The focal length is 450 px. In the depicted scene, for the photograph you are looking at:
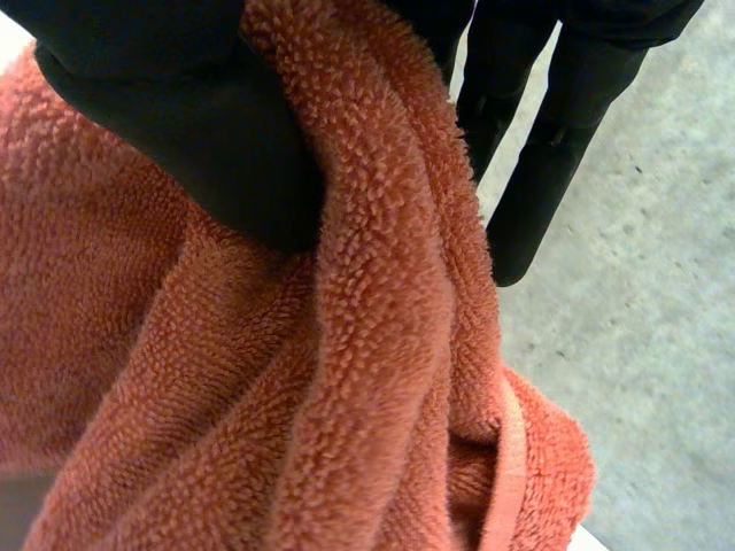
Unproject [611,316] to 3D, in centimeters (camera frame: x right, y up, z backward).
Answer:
(32.5, -5.8, -58.9)

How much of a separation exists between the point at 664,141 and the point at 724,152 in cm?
6.4

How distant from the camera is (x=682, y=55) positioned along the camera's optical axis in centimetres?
57.5

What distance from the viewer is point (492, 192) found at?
27.04 inches

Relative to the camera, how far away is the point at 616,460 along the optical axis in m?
0.572

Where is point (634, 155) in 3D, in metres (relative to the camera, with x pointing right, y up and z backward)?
(0.358, 0.154, -0.592)

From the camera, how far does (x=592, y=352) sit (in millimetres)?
597

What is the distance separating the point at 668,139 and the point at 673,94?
5.9 cm

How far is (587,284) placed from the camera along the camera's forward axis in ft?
1.996

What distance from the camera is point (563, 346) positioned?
61.7 centimetres

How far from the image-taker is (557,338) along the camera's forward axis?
2.038ft

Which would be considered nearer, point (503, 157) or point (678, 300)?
point (678, 300)

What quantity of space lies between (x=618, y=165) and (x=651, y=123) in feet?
0.213

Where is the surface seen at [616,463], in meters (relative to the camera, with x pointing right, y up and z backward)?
(0.322, -0.244, -0.571)

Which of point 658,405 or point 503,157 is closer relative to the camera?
point 658,405

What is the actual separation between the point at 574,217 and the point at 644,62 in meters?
0.221

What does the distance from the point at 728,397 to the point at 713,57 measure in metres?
0.414

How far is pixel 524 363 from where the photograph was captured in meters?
0.641

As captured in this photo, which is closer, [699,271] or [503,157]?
[699,271]

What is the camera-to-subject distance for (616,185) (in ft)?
1.973

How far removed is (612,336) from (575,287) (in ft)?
0.256
